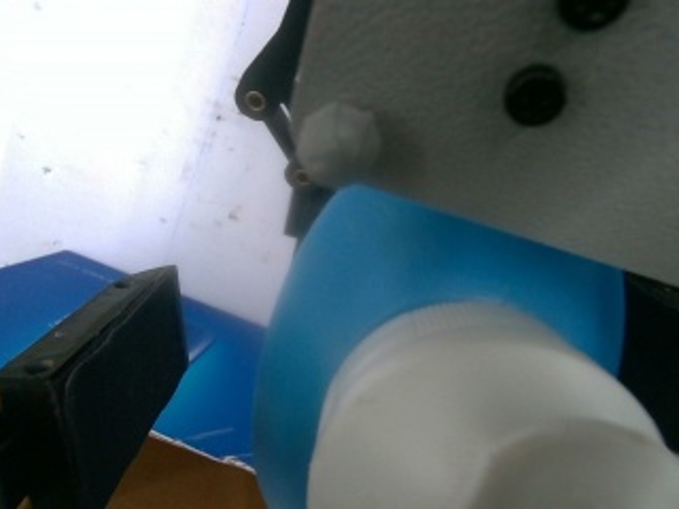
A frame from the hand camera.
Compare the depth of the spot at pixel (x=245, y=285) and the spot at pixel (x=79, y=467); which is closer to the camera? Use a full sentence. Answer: The nearer to the camera, of the spot at pixel (x=245, y=285) and the spot at pixel (x=79, y=467), is the spot at pixel (x=79, y=467).
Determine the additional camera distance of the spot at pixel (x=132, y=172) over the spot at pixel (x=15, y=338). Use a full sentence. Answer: The spot at pixel (x=132, y=172) is more remote from the camera than the spot at pixel (x=15, y=338) by 11.6cm.
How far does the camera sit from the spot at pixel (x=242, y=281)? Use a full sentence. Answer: The distance between the lens and the spot at pixel (x=242, y=281) is 38.0cm.
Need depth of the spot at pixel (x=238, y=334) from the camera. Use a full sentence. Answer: The range from the camera to the spot at pixel (x=238, y=334) is 35.6cm.
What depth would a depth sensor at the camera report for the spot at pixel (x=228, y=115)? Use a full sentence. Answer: From the lens, the spot at pixel (x=228, y=115) is about 35.2cm away.
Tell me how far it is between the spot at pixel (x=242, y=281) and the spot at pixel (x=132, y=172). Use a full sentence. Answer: The distance from the spot at pixel (x=242, y=281) to the spot at pixel (x=132, y=172) is 12.3cm.
